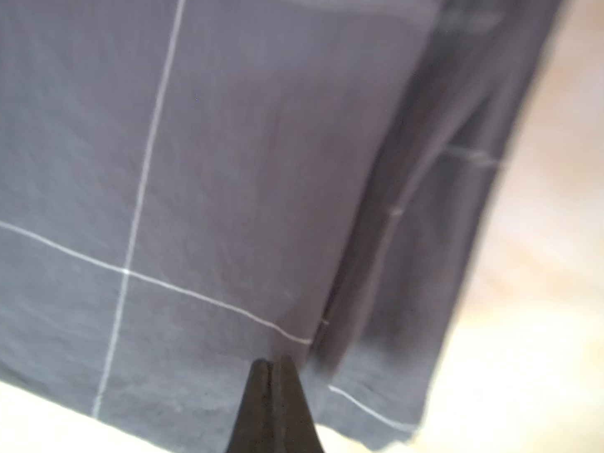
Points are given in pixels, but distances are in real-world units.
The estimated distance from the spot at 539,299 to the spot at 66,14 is 192 millimeters.
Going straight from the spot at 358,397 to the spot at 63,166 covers 140 millimeters.
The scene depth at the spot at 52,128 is 83 millimeters.
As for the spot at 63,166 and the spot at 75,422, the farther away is the spot at 75,422.
